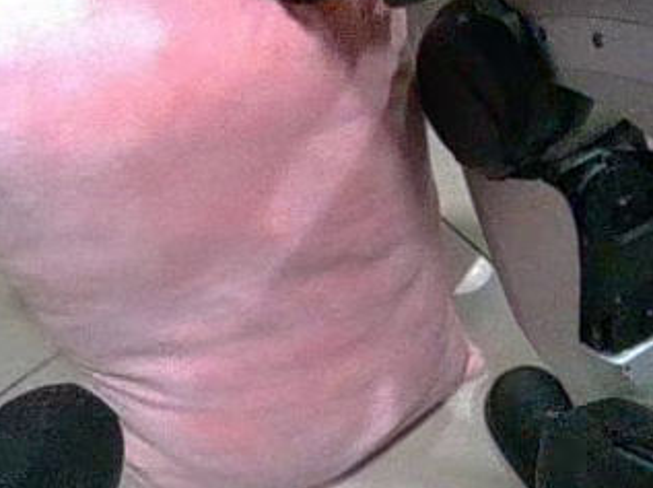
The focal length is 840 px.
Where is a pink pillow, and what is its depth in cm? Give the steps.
Pixel: (182, 157)
Edges: (16, 287), (401, 18)
Apparent size = √((401 - 16)² + (287 - 18)²) = 470 px
True size ≈ 23.8 cm
Depth = focal length × true size / apparent size = 840 × 23.8 / 470 = 42.5 cm
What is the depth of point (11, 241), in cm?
41.7
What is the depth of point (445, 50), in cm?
38.6
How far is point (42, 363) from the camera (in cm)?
63.6
